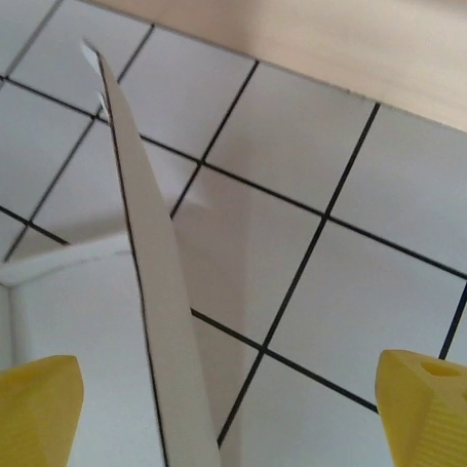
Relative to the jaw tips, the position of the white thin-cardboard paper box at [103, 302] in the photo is higher.
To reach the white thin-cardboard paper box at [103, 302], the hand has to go left.
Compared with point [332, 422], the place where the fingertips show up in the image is higher.
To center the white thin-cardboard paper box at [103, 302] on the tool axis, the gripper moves 8cm to the left and 10cm down.
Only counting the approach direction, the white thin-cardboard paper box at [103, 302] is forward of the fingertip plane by 16cm.
